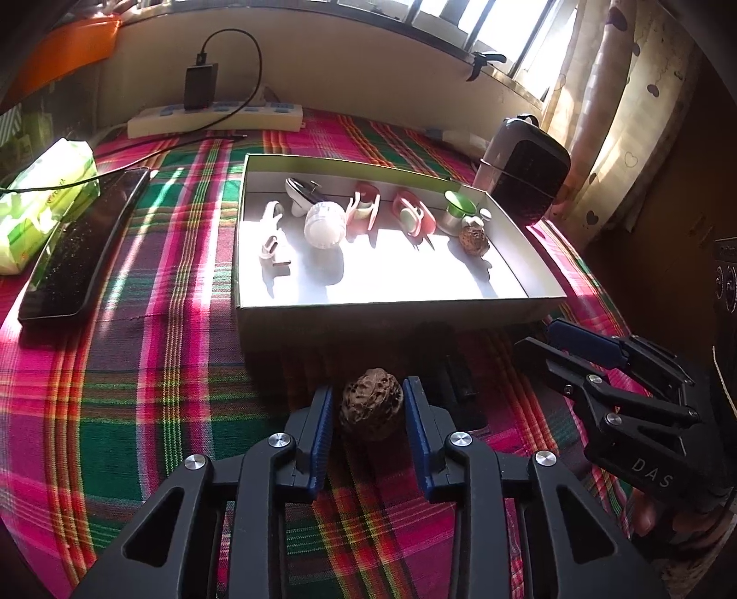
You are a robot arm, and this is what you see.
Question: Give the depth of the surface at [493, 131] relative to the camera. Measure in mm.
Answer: 524

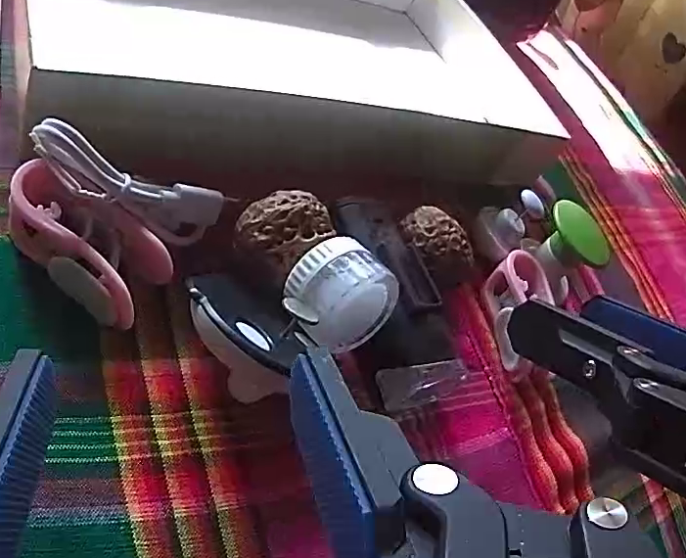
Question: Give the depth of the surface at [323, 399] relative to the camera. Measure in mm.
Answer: 104

